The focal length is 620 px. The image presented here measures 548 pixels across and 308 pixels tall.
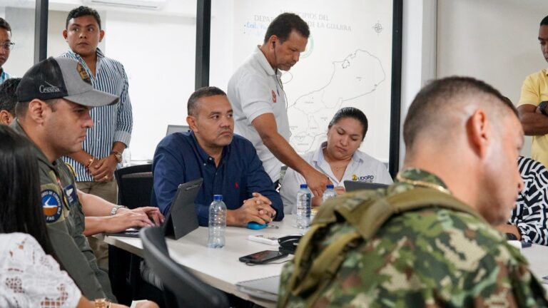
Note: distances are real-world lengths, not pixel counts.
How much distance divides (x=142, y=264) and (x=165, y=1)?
296 cm

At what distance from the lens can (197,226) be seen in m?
2.67

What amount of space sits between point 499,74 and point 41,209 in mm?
4274

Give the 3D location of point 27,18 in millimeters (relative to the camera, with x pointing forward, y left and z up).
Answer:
(4219, 1668, 915)

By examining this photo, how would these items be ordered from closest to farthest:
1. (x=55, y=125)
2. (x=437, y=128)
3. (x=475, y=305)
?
1. (x=475, y=305)
2. (x=437, y=128)
3. (x=55, y=125)

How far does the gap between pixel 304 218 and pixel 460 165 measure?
196 centimetres

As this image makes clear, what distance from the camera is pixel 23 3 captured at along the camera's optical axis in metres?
4.22

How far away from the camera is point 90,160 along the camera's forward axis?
3.63 m

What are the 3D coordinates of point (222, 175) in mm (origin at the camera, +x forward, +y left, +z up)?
(2979, 244, -104)

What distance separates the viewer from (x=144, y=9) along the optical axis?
16.5 feet

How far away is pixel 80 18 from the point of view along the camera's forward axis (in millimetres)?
3795

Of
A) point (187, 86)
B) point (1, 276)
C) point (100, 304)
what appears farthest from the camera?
point (187, 86)

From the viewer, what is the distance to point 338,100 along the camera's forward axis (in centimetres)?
541

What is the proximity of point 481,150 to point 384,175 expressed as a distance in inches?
107

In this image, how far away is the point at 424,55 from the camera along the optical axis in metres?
5.44

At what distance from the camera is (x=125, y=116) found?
3979mm

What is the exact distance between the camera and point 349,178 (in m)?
3.57

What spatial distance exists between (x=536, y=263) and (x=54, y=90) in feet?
5.73

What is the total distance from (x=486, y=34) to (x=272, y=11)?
1.75m

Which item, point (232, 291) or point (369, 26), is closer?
point (232, 291)

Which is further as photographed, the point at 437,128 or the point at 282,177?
the point at 282,177

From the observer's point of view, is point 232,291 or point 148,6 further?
point 148,6

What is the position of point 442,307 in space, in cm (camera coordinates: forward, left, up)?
(81, -22, -20)
